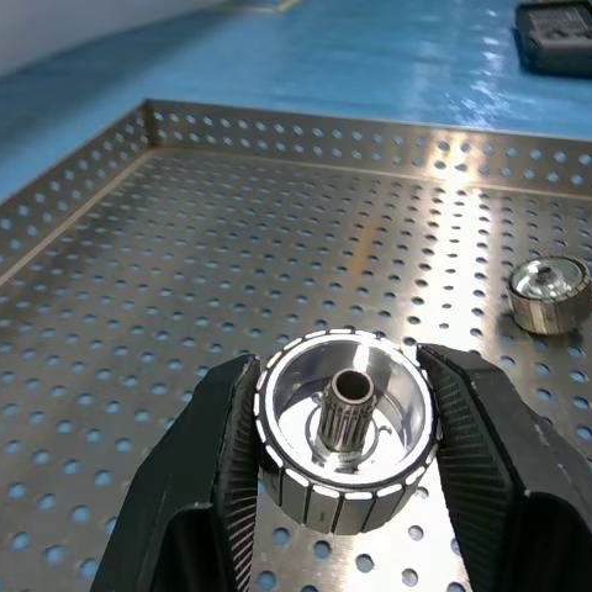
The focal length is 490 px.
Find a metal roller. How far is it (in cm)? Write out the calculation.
Location: (347, 434)
Opposite edges: (335, 329), (359, 531)
Apparent size = √((359 − 335)² + (531 − 329)²) = 203 px
Real size ≈ 3.8 cm
Depth = focal length × real size / apparent size = 490 × 3.8 / 203 = 9.2 cm
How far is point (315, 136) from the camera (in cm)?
38.0
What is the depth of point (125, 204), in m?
0.352
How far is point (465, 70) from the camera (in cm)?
51.3
